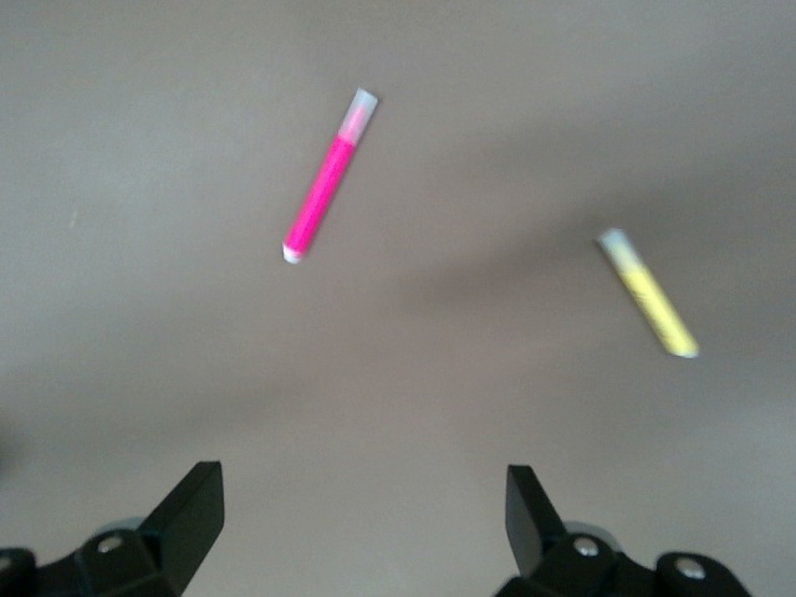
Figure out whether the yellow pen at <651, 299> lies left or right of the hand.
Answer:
right
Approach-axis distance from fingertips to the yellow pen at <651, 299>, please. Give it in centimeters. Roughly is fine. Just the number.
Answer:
23
